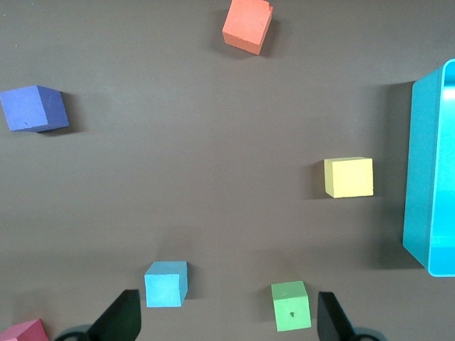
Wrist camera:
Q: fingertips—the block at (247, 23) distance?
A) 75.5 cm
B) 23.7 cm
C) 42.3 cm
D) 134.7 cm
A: C) 42.3 cm
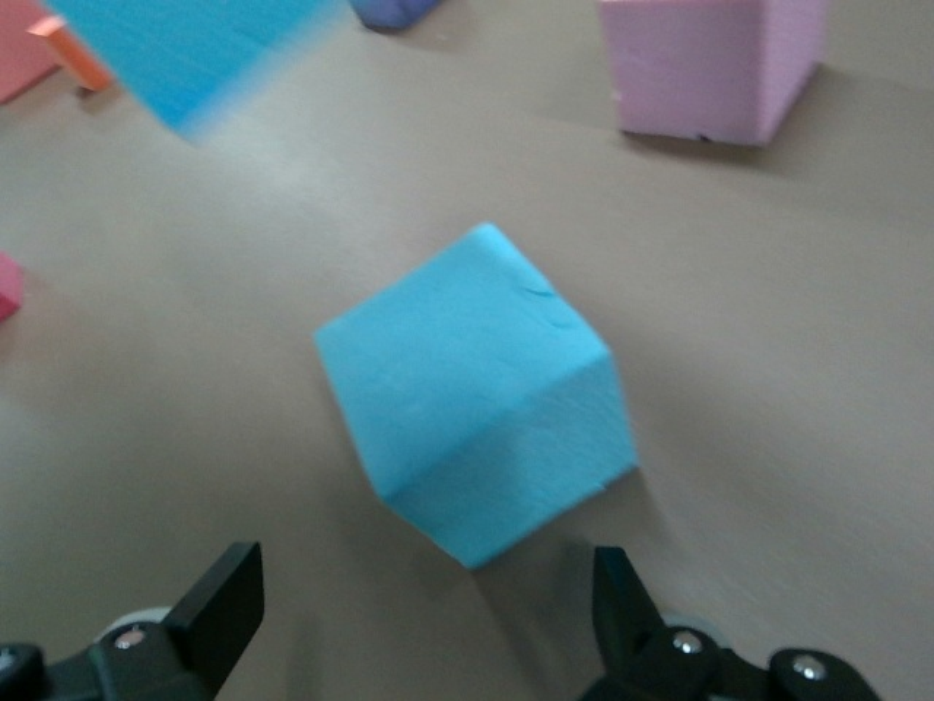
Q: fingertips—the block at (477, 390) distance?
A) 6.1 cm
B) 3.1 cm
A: A) 6.1 cm
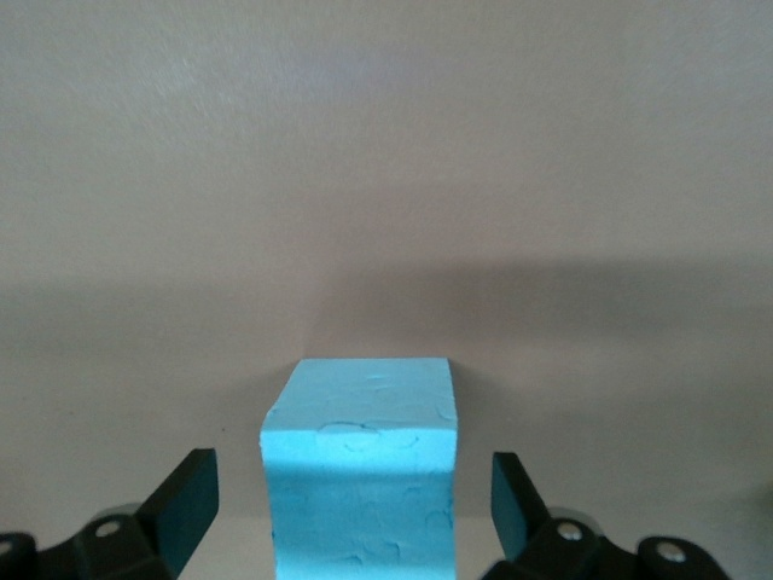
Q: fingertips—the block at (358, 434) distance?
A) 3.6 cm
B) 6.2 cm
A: A) 3.6 cm
